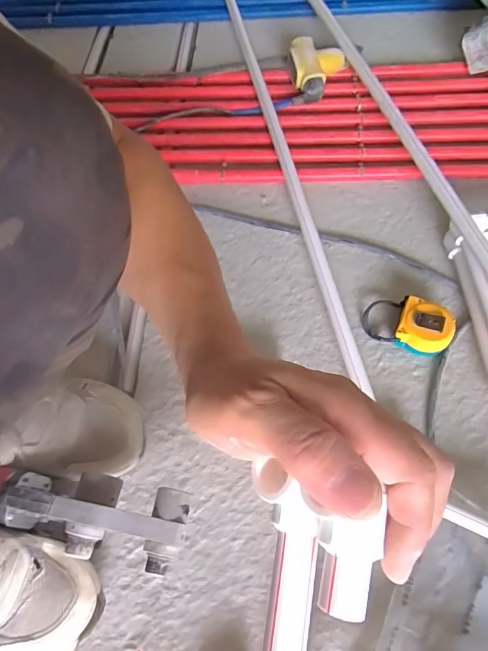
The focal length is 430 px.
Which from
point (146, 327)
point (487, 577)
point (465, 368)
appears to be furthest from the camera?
point (146, 327)

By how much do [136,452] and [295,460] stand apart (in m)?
0.339

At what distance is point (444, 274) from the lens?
59.7cm

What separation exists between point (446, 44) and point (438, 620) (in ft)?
2.988

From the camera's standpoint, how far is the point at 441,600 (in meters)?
0.424

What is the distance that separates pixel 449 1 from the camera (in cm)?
86.3

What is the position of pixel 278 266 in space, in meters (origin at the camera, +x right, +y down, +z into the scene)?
(0.049, -0.085, 0.621)

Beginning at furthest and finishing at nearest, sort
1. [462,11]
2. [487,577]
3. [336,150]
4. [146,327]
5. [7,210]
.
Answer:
[462,11], [336,150], [146,327], [487,577], [7,210]

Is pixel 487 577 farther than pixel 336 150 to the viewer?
No

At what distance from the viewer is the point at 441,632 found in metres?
0.412

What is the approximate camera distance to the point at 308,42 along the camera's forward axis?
74.3cm

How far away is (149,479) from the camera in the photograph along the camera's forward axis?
19.49 inches

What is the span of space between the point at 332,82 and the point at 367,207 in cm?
27.1

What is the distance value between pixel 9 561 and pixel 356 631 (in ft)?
1.102

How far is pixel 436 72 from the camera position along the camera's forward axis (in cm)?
76.8

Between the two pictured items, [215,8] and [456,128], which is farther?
[215,8]

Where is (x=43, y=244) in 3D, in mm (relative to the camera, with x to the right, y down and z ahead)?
(-67, -27, 144)

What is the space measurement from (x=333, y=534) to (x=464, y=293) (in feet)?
1.525

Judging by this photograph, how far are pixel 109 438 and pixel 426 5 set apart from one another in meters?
1.010

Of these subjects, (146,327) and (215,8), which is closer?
(146,327)

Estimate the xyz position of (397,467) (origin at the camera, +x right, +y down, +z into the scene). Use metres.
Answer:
(0.064, 0.059, 0.181)

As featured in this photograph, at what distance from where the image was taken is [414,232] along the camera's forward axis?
2.090 ft

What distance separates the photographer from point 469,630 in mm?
410
